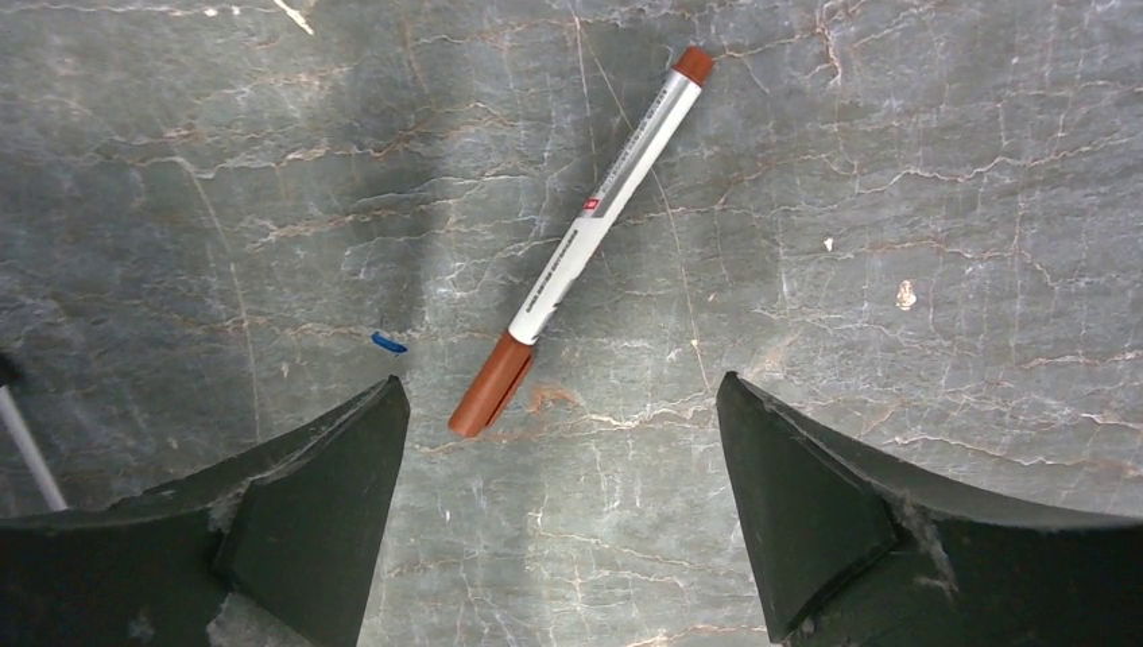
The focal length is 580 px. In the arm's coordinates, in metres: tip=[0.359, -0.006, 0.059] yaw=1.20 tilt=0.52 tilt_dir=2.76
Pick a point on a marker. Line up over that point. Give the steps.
Marker: pixel (485, 398)
Spot straight below the gripper: (563, 321)
Error right in the picture ≈ -0.027 m
Error up in the picture ≈ -0.024 m
Picture right, in the arm's axes = (cos(yaw), sin(yaw)) = (cos(1.20), sin(1.20)) = (0.362, 0.932)
Picture up, in the arm's axes = (-sin(yaw), cos(yaw)) = (-0.932, 0.362)
Move = error right × picture right + error up × picture up = -0.027 × (0.362, 0.932) + (-0.024) × (-0.932, 0.362) = (0.013, -0.034) m
New position = tip + move = (0.359, -0.006) + (0.013, -0.034) = (0.372, -0.040) m
Length of the move = √(0.013² + (-0.034)²) = 0.036 m
Already lined up (within 0.02 m)? 0.036 ≥ 0.02, so no
